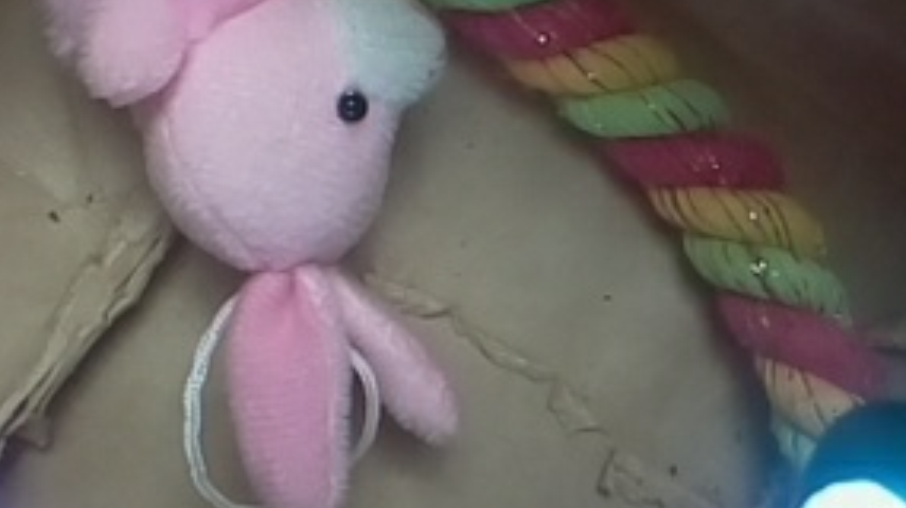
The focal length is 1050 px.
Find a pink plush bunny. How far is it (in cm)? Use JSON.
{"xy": [268, 74], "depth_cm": 13.4}
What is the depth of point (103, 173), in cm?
17.1
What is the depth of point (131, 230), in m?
0.169
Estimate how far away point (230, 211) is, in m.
0.135
